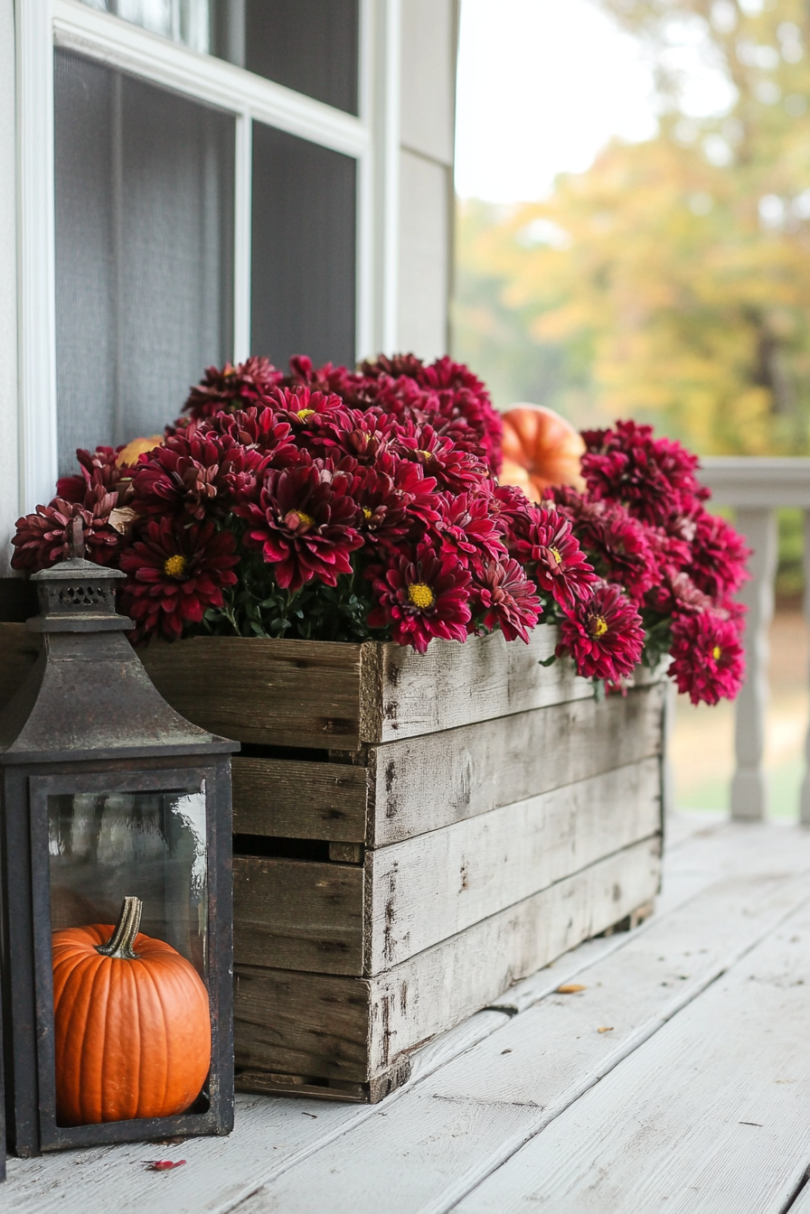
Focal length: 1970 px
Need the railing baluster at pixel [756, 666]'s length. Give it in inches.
28.7in
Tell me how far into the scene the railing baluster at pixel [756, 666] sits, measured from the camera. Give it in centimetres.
463.1cm
